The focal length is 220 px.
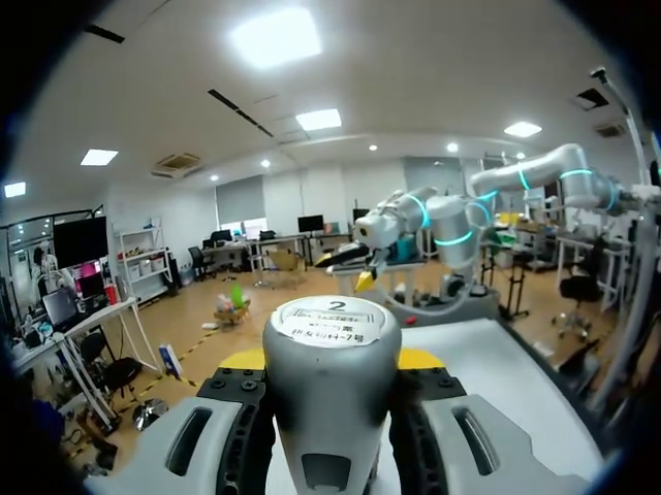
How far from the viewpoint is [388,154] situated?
455.4 cm

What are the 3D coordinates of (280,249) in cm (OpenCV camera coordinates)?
(-132.5, -15.3, 509.9)

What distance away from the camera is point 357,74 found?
1.732 metres

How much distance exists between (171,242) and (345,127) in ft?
14.461

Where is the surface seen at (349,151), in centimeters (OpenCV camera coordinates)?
(28.4, -220.0, 423.1)

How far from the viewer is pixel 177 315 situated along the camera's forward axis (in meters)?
2.608

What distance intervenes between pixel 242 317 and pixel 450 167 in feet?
17.517

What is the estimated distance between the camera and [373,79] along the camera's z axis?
1833 millimetres

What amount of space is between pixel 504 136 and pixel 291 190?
5.042 metres

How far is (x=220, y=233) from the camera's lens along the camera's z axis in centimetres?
520.9

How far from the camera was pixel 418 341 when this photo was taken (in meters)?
0.542

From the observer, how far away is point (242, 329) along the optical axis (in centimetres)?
227.0

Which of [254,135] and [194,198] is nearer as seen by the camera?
[254,135]

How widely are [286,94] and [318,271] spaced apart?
3517 millimetres

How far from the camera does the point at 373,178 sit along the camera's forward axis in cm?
490.6

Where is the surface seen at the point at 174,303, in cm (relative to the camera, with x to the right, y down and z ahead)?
(-291.7, 87.0, 308.3)

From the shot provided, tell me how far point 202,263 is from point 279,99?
4392 millimetres

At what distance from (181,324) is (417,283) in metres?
3.474

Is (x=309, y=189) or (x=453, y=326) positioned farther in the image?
(x=309, y=189)

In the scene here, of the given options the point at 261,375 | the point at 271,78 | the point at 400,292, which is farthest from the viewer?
the point at 400,292

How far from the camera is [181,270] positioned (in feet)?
13.693

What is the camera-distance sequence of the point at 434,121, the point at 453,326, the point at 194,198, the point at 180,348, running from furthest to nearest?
the point at 194,198
the point at 434,121
the point at 180,348
the point at 453,326

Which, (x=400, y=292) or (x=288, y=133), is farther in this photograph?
(x=288, y=133)
